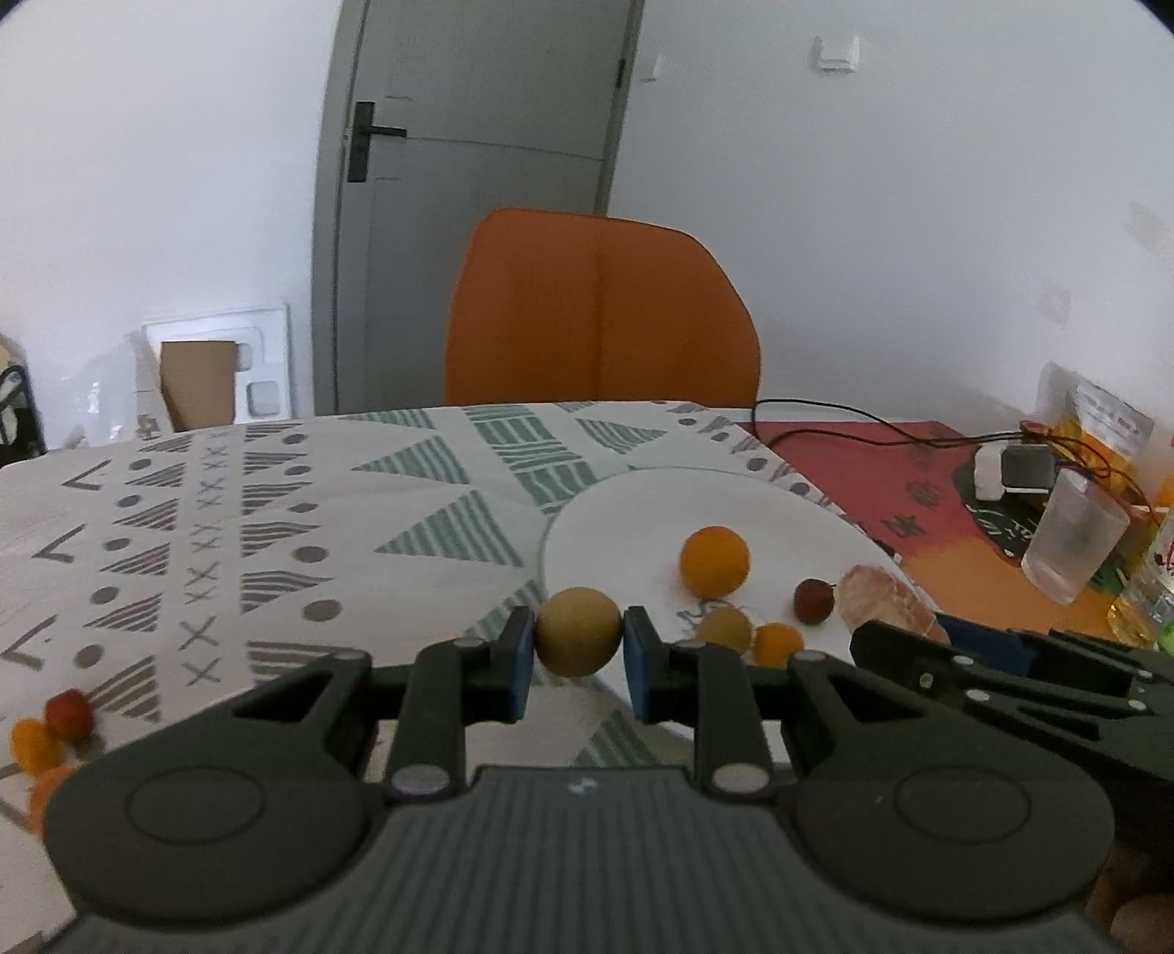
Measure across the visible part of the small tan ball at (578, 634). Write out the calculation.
Actual size: about 2.5 cm
Opposite edges: (578, 587), (578, 677)
Apparent size = 677 - 587 = 90 px
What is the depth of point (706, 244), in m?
1.208
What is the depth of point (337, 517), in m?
0.294
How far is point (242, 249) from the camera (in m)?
1.177
